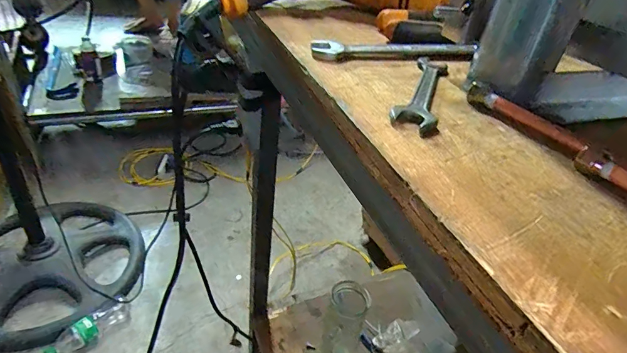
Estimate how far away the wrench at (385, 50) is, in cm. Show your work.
Opposite edges: (310, 49), (476, 49)
Physical size across the view ≈ 14.0 cm
Size in pixels = 476 − 310 = 166 px
Focal length ≈ 400 px
Distance from the camera = focal length × physical size ÷ size in pixels = 400 × 14.0 ÷ 166 = 33.7 cm
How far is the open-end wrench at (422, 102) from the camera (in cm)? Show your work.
Opposite edges: (424, 57), (394, 124)
Physical size across the view ≈ 5.1 cm
Size in pixels = √((424 − 394)² + (124 − 57)²) = 73 px
Distance from the camera = focal length × physical size ÷ size in pixels = 400 × 5.1 ÷ 73 = 27.9 cm
